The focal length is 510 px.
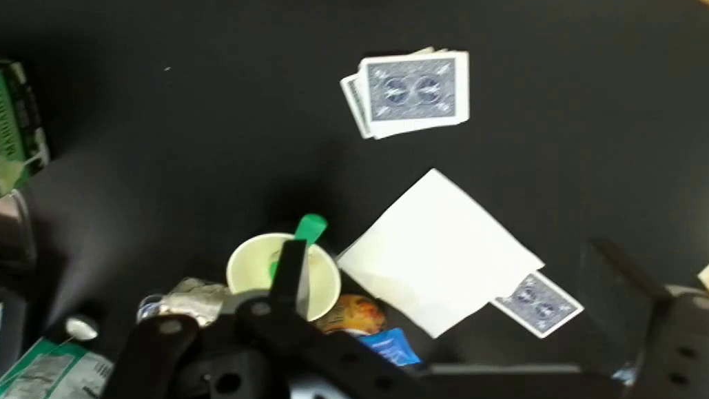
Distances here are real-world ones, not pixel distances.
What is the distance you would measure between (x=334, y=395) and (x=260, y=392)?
0.126 ft

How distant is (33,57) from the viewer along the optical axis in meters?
0.48

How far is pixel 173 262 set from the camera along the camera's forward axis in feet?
1.96

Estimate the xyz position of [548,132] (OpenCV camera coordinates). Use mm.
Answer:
(185, -64, 482)

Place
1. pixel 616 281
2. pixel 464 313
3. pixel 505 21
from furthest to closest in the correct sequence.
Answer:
pixel 464 313, pixel 505 21, pixel 616 281

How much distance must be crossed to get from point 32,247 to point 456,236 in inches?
19.56

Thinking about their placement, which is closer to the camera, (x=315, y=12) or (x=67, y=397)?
(x=315, y=12)

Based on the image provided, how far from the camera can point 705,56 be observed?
17.23 inches

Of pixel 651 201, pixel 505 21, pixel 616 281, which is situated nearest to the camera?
pixel 616 281

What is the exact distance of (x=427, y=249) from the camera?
0.56 metres

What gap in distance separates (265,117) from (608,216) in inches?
14.24

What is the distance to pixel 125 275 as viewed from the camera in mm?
613

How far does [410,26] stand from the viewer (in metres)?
0.45

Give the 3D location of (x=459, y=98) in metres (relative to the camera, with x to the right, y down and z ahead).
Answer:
(0.097, -0.094, 0.467)

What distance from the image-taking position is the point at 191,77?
0.48m

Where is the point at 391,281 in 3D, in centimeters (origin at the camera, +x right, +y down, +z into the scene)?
(4.3, 9.5, 58.4)

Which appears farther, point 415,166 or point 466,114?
point 415,166

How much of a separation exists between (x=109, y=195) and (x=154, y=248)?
0.08 meters

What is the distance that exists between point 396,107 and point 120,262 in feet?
1.25

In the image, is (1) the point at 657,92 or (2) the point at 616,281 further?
(1) the point at 657,92

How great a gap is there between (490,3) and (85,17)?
0.36m

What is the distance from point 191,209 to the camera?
1.830 feet

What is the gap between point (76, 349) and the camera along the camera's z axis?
65.9 cm
